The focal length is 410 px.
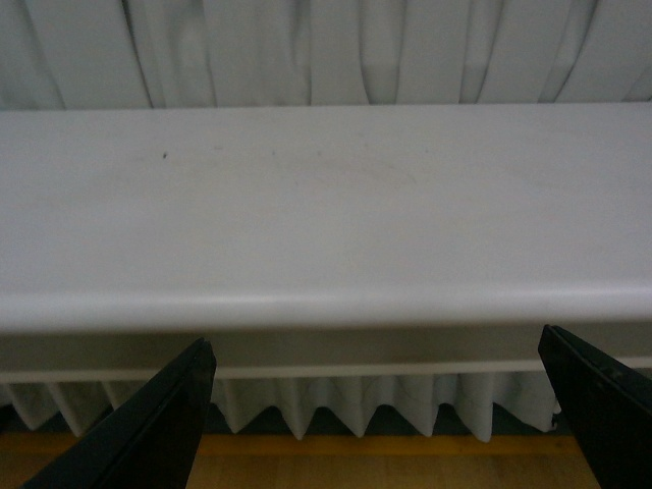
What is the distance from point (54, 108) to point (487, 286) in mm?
633

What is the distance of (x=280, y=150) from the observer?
497 mm

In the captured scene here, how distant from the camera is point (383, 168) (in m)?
0.448

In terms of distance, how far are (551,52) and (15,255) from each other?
2.125ft

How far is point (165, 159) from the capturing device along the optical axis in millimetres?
482

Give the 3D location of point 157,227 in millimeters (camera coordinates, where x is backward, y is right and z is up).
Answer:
(-349, -146, 19)

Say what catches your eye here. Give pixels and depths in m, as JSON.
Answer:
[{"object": "wooden orange-brown floor", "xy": [336, 464], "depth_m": 0.878}]

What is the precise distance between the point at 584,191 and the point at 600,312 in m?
0.190

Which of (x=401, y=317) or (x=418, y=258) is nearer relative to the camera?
(x=401, y=317)

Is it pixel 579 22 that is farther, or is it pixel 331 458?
pixel 331 458

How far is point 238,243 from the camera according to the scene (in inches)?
12.76

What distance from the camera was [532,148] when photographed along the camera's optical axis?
501mm

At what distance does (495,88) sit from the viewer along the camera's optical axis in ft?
1.814

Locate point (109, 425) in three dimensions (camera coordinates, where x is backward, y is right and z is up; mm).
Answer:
(-71, -38, -31)

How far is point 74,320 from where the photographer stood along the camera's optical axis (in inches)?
10.03

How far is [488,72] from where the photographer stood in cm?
55.4

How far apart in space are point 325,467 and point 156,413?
2.996 ft

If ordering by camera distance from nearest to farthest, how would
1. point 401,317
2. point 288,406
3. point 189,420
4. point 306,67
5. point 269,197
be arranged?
point 189,420 < point 401,317 < point 269,197 < point 306,67 < point 288,406
